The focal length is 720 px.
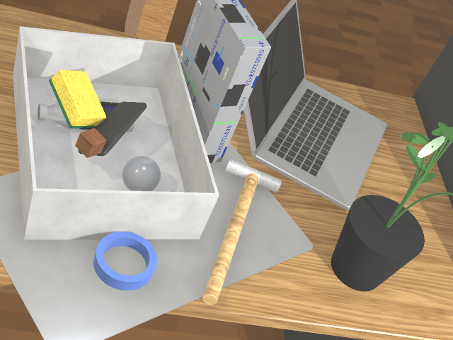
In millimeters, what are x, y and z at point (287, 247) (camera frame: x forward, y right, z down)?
(1330, 113, 142)

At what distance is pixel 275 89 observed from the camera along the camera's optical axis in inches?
60.10

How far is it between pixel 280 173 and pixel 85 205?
46.8 cm

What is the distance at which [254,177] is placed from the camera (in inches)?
54.85

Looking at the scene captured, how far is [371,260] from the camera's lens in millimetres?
1230

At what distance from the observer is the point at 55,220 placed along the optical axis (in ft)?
3.761

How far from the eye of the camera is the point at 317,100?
5.421 ft

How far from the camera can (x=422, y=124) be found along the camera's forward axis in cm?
174.3

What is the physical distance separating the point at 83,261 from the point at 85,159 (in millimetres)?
227

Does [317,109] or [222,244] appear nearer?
[222,244]

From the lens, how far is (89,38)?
1.385 metres

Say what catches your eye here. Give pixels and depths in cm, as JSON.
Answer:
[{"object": "laptop", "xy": [307, 122], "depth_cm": 158.7}, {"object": "box", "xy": [221, 68], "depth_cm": 128.5}]

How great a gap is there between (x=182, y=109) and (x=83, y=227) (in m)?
0.321

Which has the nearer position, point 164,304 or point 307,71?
point 164,304

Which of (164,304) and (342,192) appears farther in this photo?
(342,192)

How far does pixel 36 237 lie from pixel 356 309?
565 millimetres

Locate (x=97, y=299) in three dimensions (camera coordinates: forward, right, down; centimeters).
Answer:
(113.0, -20.2, 20.3)

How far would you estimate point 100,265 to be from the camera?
114.6 cm
